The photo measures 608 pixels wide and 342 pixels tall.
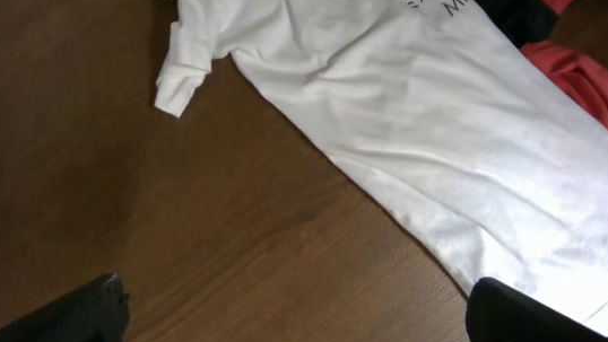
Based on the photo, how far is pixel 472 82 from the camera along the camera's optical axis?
302 millimetres

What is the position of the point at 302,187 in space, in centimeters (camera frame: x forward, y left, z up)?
(31.8, 0.1, -1.4)

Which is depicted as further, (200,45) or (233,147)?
(233,147)

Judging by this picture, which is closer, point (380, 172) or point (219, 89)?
point (380, 172)

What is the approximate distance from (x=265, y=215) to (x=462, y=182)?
0.539ft

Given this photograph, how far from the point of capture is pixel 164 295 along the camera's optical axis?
30.3cm

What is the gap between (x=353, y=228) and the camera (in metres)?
0.31

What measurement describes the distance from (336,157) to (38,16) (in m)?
0.32

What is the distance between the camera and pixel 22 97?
33.1 cm

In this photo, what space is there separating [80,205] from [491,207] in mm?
344

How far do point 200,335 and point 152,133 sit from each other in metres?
0.18

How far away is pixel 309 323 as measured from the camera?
0.987ft

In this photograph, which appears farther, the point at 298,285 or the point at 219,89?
the point at 219,89

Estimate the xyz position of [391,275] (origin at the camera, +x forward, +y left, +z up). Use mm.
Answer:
(308, -73, -87)

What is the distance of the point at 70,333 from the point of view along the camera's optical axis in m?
0.07

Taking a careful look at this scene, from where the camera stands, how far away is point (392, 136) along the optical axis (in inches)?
11.94

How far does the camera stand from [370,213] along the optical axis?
315 mm

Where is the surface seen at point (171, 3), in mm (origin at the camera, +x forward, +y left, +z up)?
(346, 128, 162)

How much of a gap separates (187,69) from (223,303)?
19.8 centimetres

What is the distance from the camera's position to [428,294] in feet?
1.00

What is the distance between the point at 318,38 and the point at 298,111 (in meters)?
0.06
